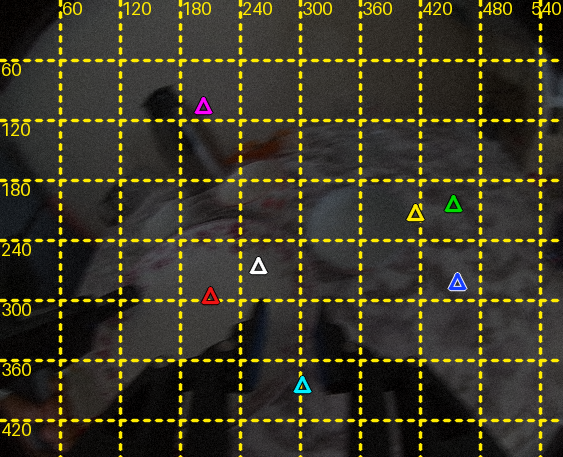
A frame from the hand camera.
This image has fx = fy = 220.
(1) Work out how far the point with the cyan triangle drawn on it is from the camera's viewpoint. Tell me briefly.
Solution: Close to 186 millimetres.
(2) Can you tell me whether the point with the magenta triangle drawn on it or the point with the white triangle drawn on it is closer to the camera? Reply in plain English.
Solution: Should be the point with the white triangle drawn on it.
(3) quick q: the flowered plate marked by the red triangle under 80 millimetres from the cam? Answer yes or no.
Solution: no
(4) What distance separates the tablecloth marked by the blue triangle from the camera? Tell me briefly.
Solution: Looks like 185 millimetres.
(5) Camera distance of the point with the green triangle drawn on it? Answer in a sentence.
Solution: The point with the green triangle drawn on it sits about 239 millimetres away.
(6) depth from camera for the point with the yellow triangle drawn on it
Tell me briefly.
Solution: 256 millimetres or so.
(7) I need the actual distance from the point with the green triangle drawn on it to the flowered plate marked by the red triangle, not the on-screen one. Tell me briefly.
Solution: Around 329 millimetres, point to point.
